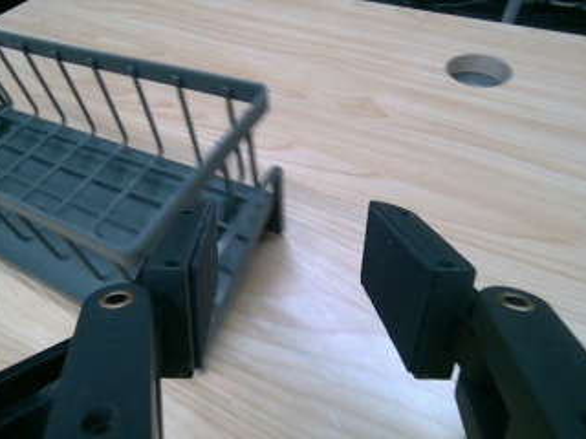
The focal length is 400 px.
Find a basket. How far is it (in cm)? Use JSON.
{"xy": [50, 143], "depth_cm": 26.0}
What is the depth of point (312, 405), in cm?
18.1
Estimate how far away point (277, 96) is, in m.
0.33
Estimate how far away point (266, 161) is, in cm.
28.4
